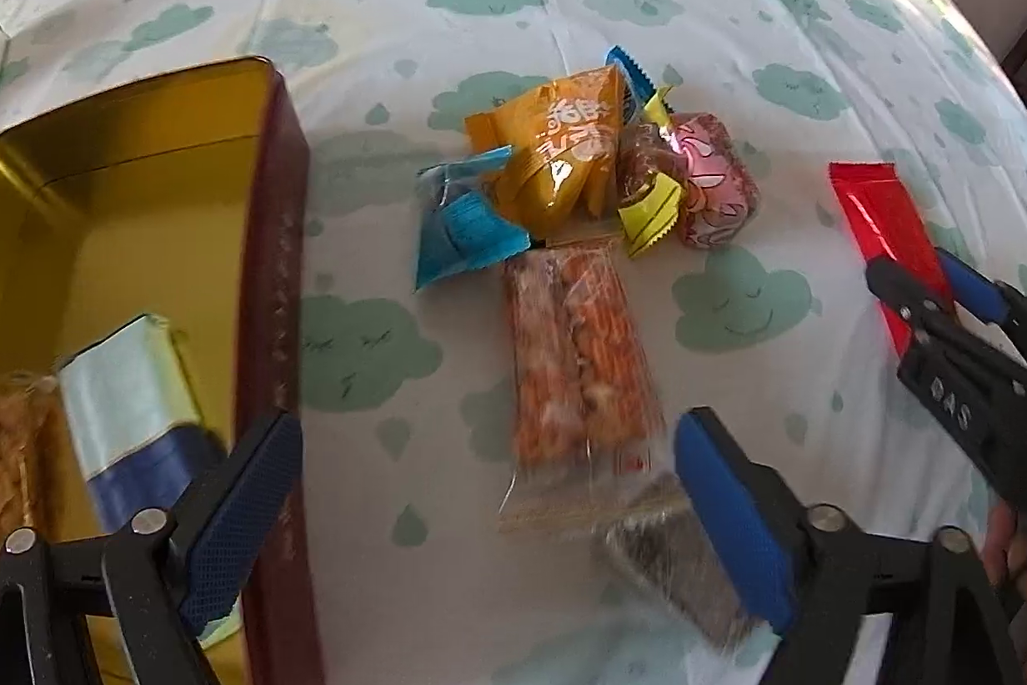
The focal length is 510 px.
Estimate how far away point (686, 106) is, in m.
0.232
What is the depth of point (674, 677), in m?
0.125
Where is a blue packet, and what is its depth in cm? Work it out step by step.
Location: (462, 234)
Edge pixels: (449, 163), (478, 268)
Size in the image = √((478 − 449)² + (268 − 163)²) = 109 px
Real size ≈ 3.9 cm
Distance = focal length × real size ÷ size in the image = 510 × 3.9 ÷ 109 = 18.2 cm
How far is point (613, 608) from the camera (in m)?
0.138
